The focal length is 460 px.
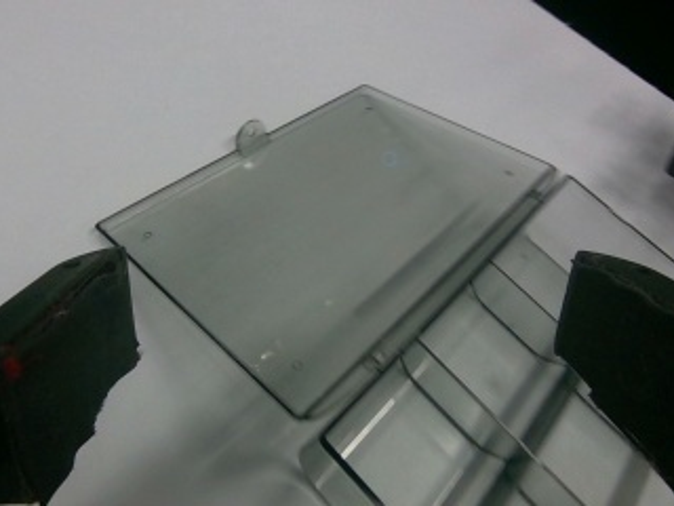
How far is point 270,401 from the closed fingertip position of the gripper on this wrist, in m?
0.09

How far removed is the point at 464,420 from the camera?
0.644 feet

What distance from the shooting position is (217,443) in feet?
0.54

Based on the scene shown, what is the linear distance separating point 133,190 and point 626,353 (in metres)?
0.20

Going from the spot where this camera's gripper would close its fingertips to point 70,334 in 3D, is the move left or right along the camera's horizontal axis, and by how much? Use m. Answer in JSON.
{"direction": "left", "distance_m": 0.042}

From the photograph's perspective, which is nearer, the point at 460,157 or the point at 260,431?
the point at 260,431

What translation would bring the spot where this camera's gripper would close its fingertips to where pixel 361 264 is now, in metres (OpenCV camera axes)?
(0.010, -0.002, 0.109)

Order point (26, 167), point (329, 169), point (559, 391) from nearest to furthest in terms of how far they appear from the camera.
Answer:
point (26, 167)
point (559, 391)
point (329, 169)

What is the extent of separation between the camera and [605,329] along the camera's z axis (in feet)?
0.28

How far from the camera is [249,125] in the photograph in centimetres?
24.7

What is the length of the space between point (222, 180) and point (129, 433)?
0.12 m

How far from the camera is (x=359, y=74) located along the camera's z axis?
29.8 centimetres

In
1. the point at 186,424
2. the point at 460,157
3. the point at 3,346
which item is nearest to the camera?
the point at 3,346

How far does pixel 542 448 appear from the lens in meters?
0.20

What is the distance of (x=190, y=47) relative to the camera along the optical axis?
0.875ft

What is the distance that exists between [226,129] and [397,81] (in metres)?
0.13

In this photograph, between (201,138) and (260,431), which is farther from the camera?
(201,138)

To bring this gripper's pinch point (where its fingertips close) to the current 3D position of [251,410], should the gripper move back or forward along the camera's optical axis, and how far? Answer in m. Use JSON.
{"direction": "forward", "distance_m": 0.060}

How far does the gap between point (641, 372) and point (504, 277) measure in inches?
6.73

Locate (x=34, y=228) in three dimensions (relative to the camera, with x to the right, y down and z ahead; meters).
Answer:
(-0.128, -0.010, 0.184)

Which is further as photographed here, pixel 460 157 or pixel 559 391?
pixel 460 157

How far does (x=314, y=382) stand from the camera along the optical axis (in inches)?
7.35

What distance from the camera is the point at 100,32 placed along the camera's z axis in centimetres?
25.2

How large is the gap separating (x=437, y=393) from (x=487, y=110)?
206mm

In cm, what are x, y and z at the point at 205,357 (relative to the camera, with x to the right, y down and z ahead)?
(-5.3, 4.2, 17.9)

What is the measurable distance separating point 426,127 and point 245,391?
197 millimetres

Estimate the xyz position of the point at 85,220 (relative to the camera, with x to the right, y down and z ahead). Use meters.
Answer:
(-0.110, -0.014, 0.192)
